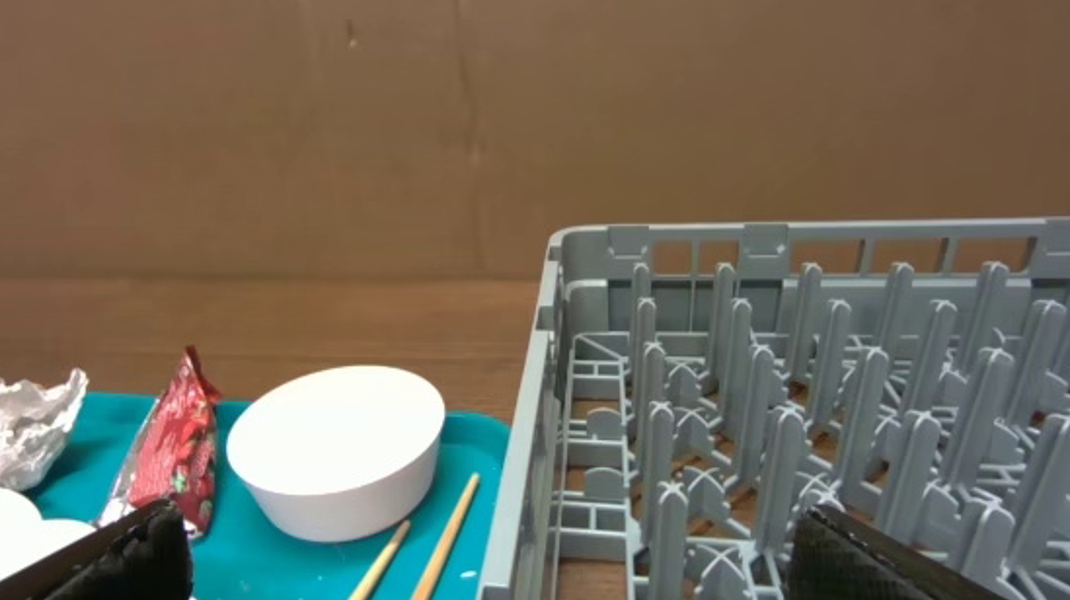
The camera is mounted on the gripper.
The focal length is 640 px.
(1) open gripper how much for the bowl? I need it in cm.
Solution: Approximately 11.0 cm.
